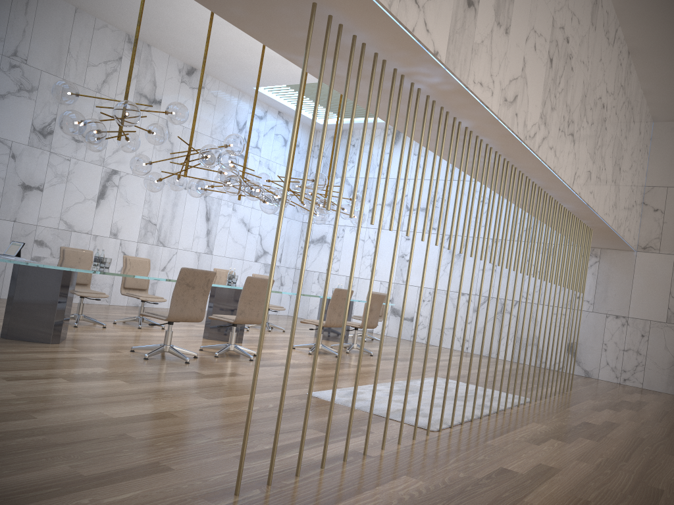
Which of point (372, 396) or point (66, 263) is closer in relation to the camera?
point (372, 396)

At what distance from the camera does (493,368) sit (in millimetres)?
10168

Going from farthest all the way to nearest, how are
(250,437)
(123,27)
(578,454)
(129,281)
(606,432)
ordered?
(123,27) > (129,281) > (606,432) > (578,454) > (250,437)

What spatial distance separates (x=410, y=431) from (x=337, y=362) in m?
1.54

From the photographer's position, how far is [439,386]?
23.2 feet

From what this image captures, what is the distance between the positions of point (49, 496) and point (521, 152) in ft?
14.8

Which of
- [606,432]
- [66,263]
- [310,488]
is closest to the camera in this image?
[310,488]

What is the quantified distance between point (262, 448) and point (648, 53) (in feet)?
26.2

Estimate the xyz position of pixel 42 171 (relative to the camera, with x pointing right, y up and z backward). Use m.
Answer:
(-4.88, 1.35, -9.67)

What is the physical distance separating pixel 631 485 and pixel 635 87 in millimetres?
7109

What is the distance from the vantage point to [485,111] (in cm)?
432

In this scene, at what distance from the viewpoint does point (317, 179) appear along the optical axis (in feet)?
10.1

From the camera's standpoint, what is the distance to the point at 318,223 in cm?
964

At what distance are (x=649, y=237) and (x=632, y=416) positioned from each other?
4.92 metres

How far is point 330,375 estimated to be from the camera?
22.2 feet

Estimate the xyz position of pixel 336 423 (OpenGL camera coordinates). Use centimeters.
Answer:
(-1, -132, -451)

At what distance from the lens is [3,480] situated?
8.44ft

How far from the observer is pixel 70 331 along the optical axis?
23.1ft

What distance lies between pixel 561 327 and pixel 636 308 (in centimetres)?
139

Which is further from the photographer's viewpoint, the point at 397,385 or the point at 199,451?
the point at 397,385

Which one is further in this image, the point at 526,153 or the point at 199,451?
the point at 526,153

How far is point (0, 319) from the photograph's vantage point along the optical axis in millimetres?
7141

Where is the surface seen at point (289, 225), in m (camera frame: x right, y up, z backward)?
(-1.22, 0.71, -15.08)
